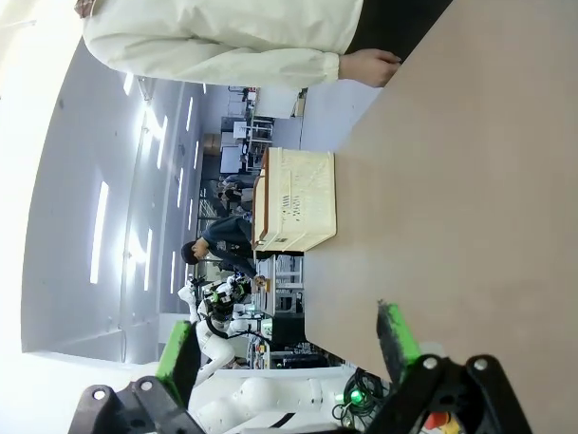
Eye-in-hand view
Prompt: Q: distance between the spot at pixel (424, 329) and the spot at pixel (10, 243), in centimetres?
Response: Close to 231cm.

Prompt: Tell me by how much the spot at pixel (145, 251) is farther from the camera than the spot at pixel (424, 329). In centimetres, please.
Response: by 368cm

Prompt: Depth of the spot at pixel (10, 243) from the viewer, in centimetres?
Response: Looks like 166cm.

